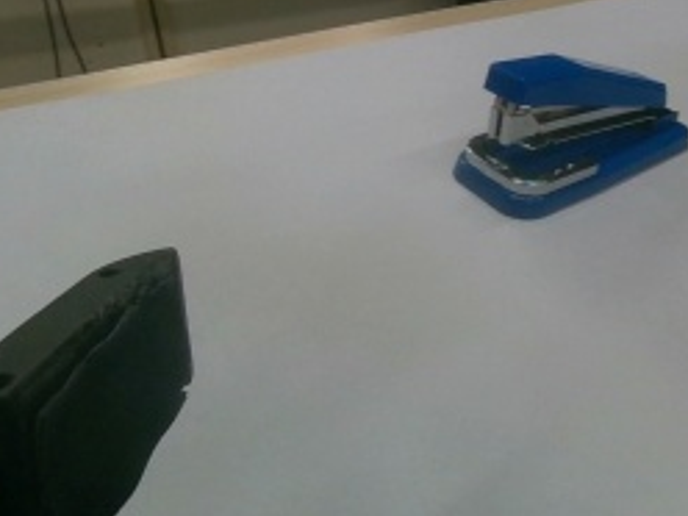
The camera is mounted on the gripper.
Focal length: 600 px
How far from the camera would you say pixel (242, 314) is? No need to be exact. 23cm
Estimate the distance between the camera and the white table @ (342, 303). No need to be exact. 23cm
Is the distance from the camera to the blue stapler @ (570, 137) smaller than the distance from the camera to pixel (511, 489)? No
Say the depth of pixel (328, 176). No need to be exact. 30cm
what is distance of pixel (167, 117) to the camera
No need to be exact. 36cm
